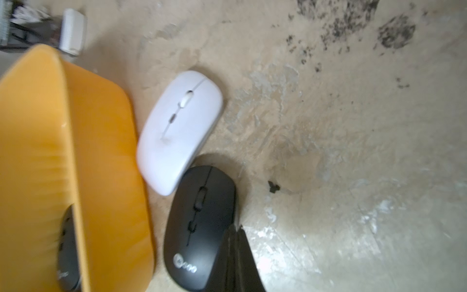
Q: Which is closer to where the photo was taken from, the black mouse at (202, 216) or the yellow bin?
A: The black mouse.
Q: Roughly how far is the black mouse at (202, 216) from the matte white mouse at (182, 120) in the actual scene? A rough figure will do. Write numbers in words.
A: Three inches.
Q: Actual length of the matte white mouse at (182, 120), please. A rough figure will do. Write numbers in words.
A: Four inches.
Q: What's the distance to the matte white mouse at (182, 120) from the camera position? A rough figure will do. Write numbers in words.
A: Five inches.
